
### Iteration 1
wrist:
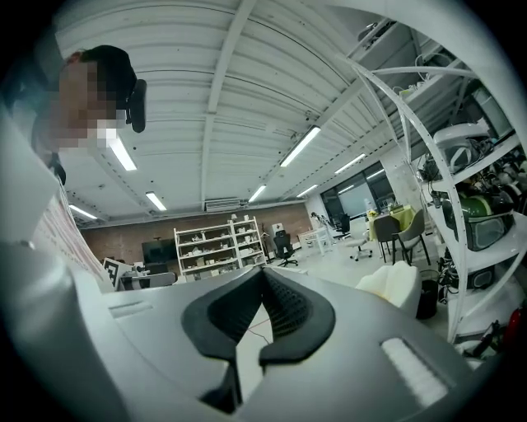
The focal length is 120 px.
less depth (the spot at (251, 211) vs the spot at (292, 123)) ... The spot at (292, 123)
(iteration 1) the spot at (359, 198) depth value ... 4.55 m
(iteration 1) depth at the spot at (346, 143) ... 3.04 m

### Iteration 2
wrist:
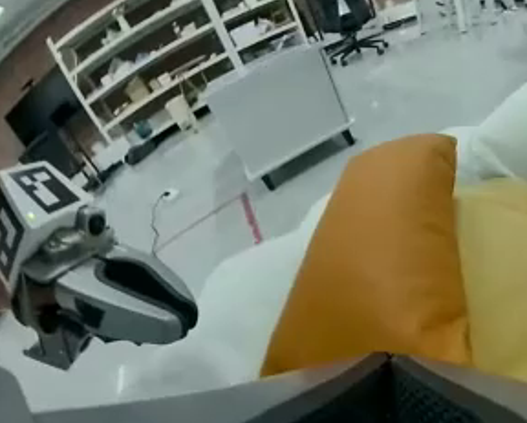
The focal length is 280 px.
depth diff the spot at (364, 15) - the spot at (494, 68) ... 1.19 m
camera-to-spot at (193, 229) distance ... 1.34 m
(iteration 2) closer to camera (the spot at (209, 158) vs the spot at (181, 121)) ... The spot at (209, 158)
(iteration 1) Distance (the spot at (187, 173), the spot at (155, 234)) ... 3.17 m
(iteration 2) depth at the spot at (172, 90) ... 4.01 m
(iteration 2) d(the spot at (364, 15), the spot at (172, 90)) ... 2.79 m
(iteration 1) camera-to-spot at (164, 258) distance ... 3.57 m
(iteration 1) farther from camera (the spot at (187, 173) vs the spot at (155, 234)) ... The spot at (155, 234)
